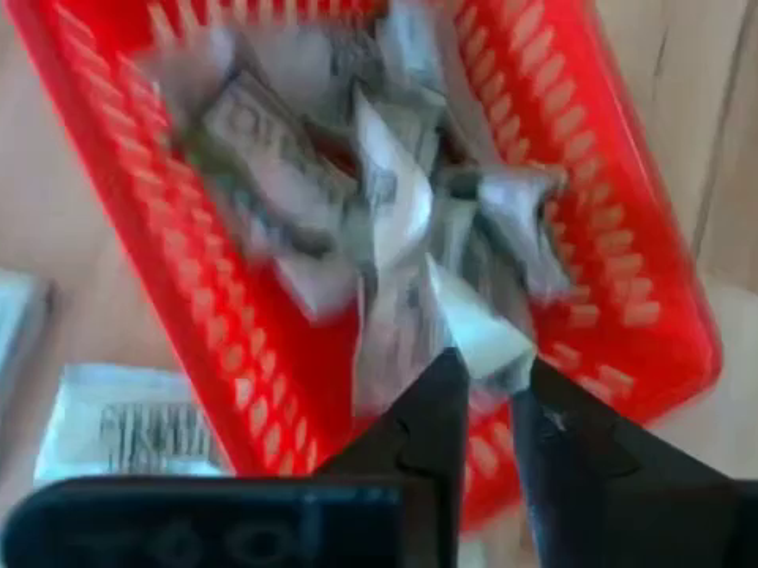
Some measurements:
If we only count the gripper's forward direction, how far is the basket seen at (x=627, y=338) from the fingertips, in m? Something like 0.036 m.
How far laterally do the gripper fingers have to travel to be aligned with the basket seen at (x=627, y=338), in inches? Best guess: 1.6 in to the right.
